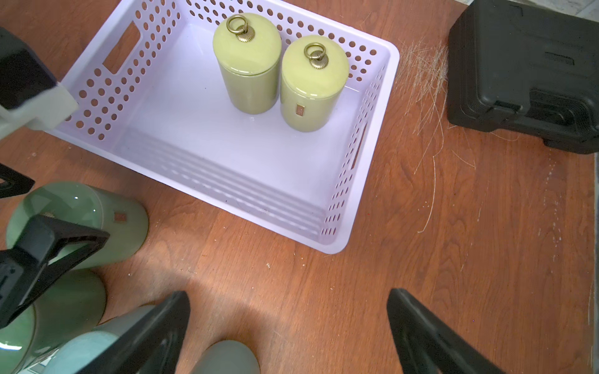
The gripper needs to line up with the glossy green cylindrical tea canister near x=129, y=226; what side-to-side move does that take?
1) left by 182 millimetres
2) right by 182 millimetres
1)
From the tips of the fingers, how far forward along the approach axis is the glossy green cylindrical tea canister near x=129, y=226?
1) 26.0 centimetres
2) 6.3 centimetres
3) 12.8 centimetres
3)
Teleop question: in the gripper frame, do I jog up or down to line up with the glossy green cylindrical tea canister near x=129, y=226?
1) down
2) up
1)
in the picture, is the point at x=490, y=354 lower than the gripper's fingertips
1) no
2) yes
2)
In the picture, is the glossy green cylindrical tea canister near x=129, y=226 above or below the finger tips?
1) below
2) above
2)
